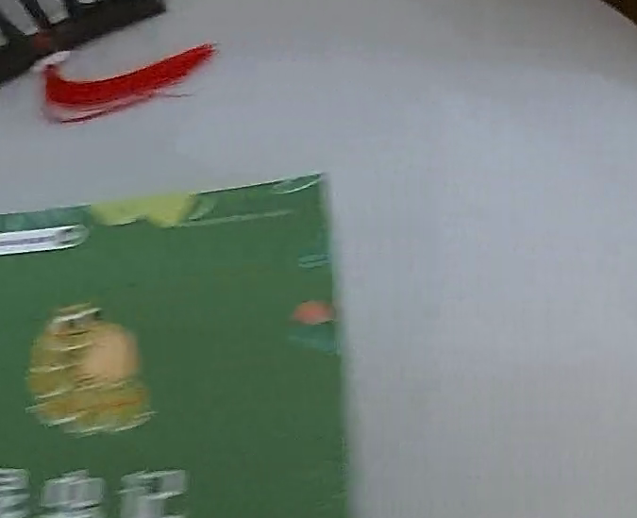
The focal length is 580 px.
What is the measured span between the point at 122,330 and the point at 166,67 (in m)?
0.175

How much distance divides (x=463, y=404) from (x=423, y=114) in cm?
13.2

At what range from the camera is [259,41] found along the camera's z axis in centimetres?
30.6

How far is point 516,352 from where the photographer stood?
175 millimetres

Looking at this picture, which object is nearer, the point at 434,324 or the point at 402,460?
the point at 402,460

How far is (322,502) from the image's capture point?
0.148 metres

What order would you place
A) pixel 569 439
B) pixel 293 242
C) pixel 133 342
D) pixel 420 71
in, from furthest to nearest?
pixel 420 71, pixel 293 242, pixel 133 342, pixel 569 439

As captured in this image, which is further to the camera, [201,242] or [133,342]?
[201,242]

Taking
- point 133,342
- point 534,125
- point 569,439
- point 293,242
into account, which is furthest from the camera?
point 534,125

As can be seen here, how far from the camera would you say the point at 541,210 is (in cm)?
20.8

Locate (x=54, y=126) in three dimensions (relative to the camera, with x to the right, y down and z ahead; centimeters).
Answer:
(-14.0, -8.1, 29.7)

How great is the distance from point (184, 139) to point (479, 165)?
131 millimetres

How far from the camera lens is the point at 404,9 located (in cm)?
30.5

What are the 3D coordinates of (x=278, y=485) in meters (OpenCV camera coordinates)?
(-0.010, 0.062, 0.151)

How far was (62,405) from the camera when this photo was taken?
164 mm

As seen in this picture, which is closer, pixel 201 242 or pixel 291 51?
pixel 201 242

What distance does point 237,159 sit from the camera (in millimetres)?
246

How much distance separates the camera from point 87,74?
325 millimetres

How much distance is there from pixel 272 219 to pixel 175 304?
4.9cm

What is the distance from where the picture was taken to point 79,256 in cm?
20.2

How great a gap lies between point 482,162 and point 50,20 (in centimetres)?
29.3

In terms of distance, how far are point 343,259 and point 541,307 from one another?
0.070 m

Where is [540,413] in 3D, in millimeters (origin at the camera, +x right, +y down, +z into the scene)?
(68, 41, 162)
